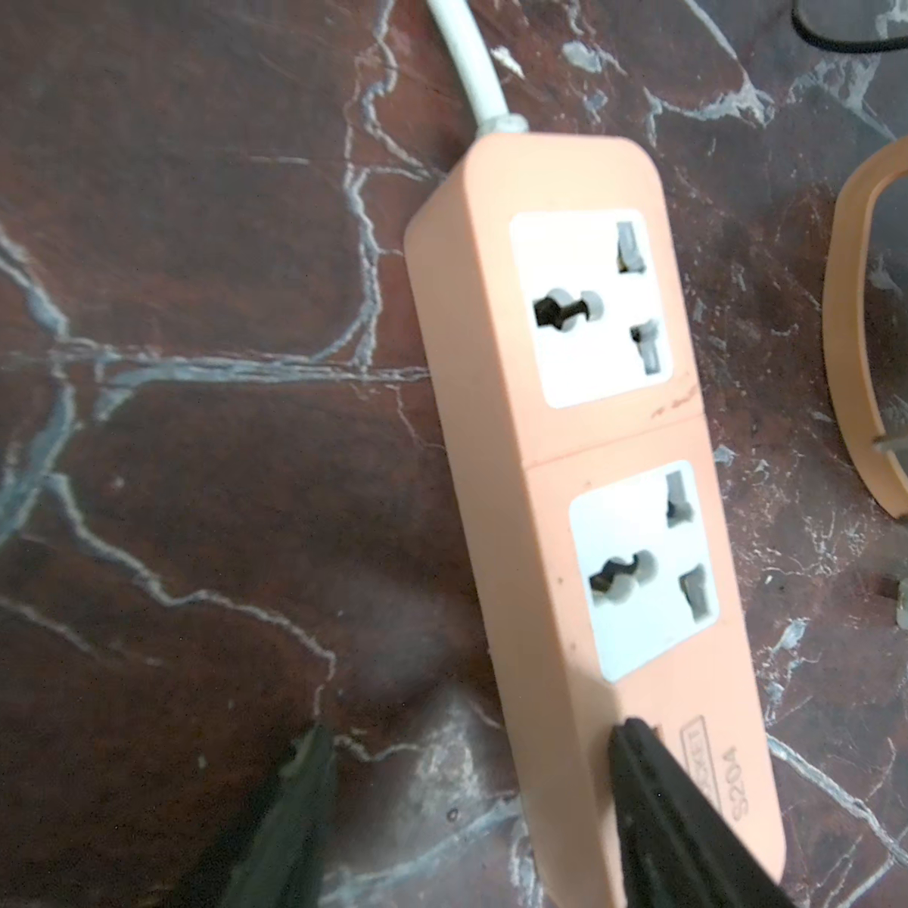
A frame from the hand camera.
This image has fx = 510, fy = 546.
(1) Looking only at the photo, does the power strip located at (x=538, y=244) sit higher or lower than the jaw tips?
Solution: higher
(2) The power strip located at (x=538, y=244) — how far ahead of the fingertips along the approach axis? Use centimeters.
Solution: ~3.8 cm
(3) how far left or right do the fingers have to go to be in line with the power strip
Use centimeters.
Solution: 1.3 cm to the right
